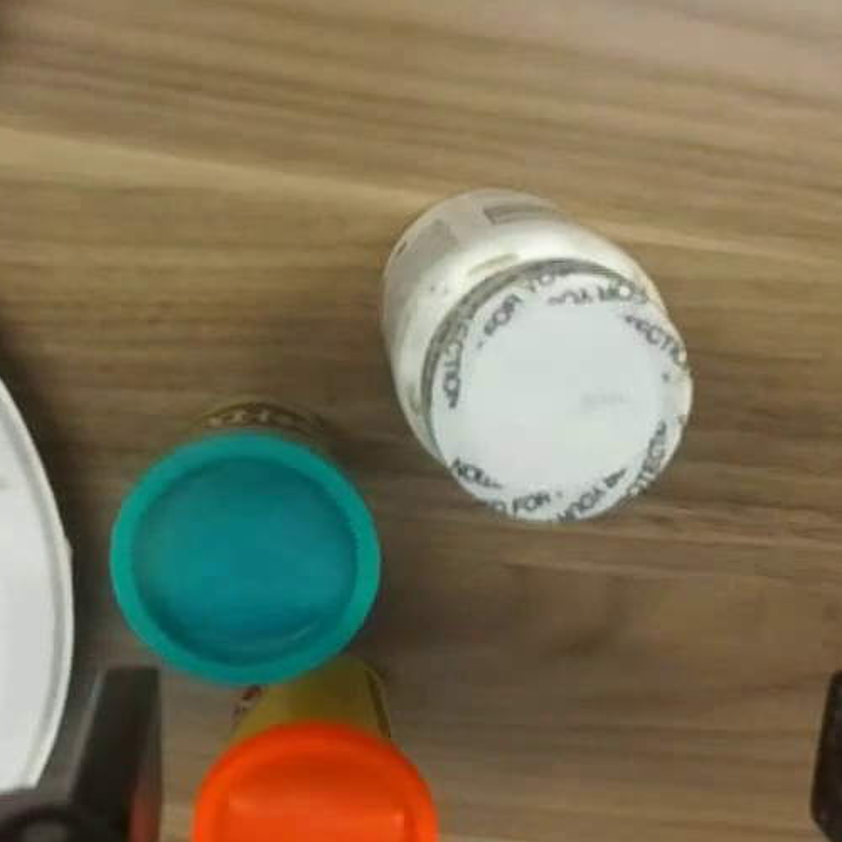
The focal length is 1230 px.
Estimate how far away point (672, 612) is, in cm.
29.1
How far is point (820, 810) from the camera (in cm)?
16.0
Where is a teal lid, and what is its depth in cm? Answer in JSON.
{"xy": [245, 558], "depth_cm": 23.3}
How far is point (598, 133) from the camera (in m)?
0.252
